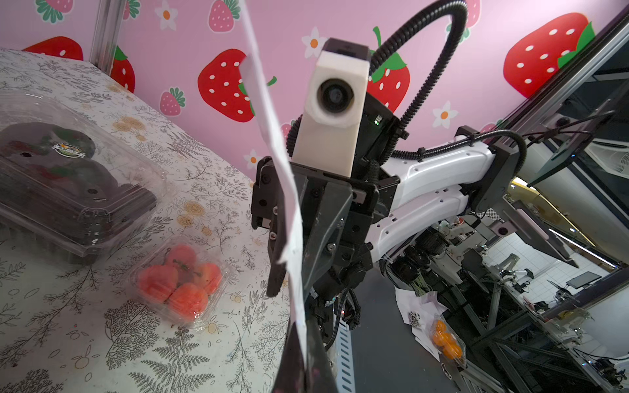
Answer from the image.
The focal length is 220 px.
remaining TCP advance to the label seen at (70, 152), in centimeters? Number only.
18.3

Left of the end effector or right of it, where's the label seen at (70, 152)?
left

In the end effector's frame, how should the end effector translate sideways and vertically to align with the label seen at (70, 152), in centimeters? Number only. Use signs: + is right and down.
-26.6, -2.5

